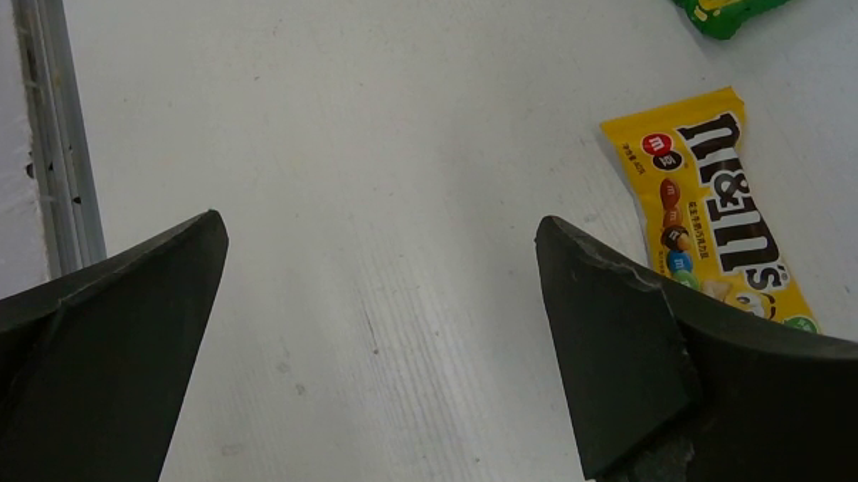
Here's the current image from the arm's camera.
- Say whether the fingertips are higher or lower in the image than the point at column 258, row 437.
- The fingertips are higher in the image.
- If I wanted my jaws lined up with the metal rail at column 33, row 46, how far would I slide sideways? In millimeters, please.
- I'd say 279 millimeters left.
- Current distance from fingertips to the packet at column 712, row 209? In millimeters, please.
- approx 173 millimeters
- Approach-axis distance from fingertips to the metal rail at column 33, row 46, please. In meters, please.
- Something like 0.256 meters.
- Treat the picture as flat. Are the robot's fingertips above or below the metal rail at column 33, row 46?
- In the picture, the robot's fingertips are below the metal rail at column 33, row 46.
